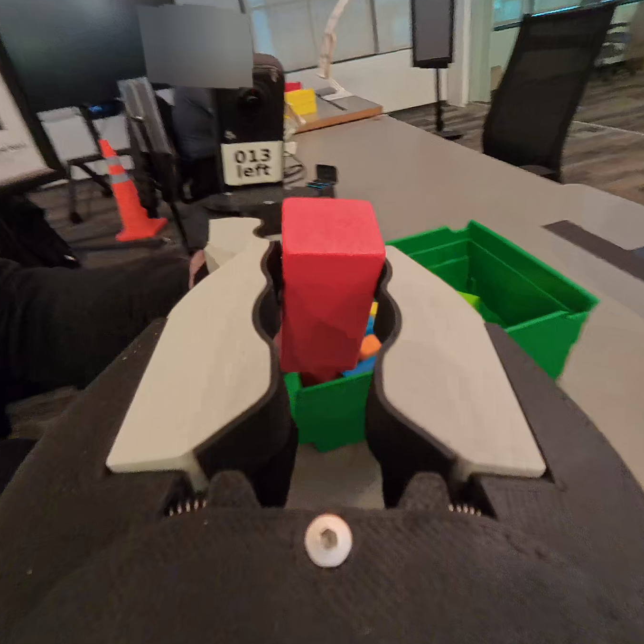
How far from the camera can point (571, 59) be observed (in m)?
1.028

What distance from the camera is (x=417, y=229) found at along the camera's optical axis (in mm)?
726

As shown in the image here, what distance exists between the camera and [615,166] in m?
2.428

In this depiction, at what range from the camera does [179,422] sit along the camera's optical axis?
71 millimetres

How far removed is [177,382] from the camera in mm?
78

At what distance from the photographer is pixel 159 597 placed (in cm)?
4.9

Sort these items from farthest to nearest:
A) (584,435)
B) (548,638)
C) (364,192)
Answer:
(364,192), (584,435), (548,638)

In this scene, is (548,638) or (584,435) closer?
(548,638)

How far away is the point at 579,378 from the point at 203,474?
0.441 m

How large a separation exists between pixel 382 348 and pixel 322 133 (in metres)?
1.791

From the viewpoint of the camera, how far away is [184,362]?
8.1 cm

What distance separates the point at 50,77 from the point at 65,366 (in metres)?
3.721

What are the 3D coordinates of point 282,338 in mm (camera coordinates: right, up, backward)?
(-14, -5, -137)

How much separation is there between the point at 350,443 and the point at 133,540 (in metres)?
0.352

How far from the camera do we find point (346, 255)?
108 millimetres

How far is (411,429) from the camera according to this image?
7.0cm

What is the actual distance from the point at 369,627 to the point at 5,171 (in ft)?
2.436

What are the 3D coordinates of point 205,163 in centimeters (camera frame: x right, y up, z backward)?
(-69.8, 96.2, -220.3)

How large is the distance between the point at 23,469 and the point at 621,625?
84 millimetres

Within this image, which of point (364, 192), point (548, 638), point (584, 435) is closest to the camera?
point (548, 638)

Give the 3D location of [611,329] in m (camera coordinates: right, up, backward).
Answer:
(0.337, -0.006, -0.443)

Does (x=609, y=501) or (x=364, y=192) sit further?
(x=364, y=192)
